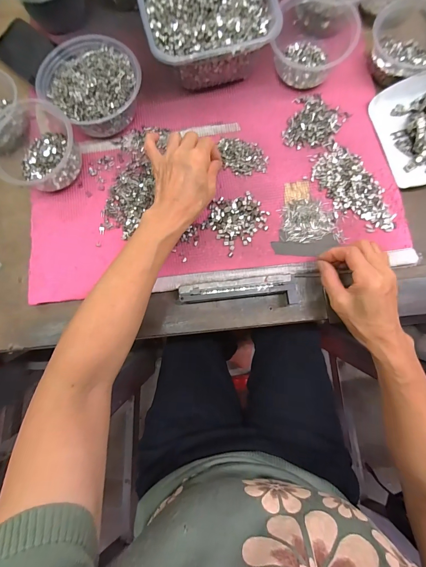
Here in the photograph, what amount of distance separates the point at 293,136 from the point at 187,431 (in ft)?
1.716

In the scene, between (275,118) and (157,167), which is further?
(275,118)

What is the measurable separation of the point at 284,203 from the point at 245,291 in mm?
141

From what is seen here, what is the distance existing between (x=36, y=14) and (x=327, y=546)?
762mm

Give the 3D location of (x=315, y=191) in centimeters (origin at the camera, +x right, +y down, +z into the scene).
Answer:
(14.5, -13.1, 39.6)

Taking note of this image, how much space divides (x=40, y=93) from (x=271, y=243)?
1.214ft

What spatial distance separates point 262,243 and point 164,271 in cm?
14.1

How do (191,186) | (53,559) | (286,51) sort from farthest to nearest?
(286,51) > (191,186) > (53,559)

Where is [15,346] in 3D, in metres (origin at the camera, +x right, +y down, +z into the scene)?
(-0.269, 0.086, 0.381)

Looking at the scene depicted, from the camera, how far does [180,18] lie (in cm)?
37.7

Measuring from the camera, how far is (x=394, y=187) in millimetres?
392

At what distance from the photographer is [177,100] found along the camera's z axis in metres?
0.429

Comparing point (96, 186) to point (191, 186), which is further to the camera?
point (96, 186)

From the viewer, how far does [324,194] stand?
0.394 m

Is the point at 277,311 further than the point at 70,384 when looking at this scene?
Yes

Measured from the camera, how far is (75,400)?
10.12 inches

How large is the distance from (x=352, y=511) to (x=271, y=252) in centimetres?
29.4

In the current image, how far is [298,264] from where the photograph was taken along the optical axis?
38.0 cm

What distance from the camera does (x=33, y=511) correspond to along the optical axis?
0.192 metres

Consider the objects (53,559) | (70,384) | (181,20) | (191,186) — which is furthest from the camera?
(181,20)

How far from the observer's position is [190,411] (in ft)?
1.752

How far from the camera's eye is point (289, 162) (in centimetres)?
40.4

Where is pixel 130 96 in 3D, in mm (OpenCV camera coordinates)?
(-110, -250, 374)
